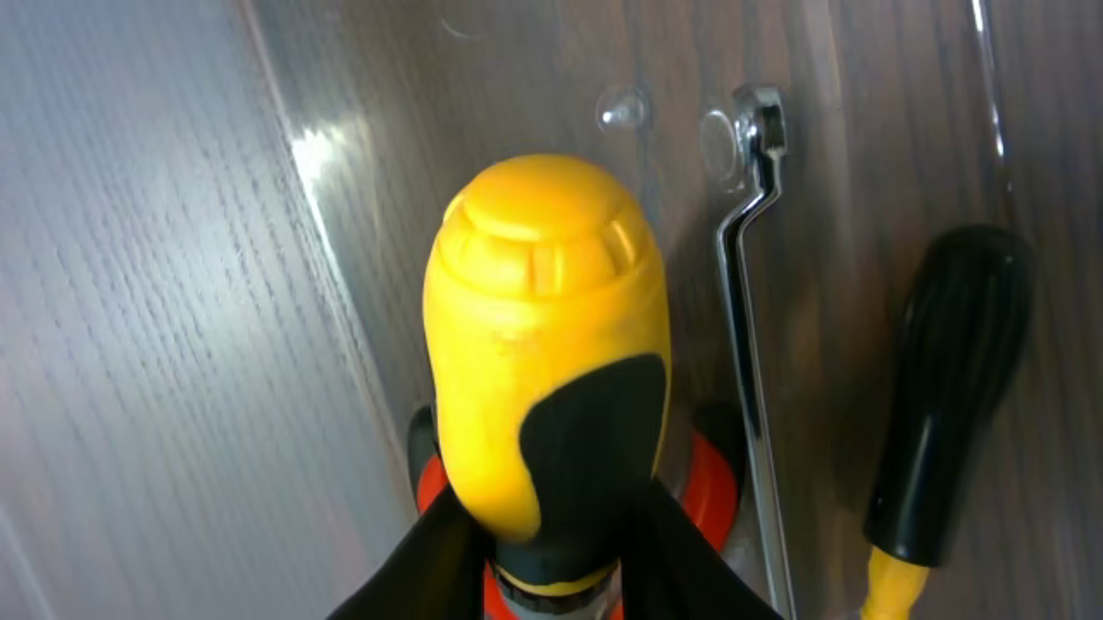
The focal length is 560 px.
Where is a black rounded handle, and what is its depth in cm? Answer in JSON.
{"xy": [967, 317], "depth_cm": 12.4}
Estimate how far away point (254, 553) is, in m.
0.157
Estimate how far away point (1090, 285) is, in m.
0.135
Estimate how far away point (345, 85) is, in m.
0.134
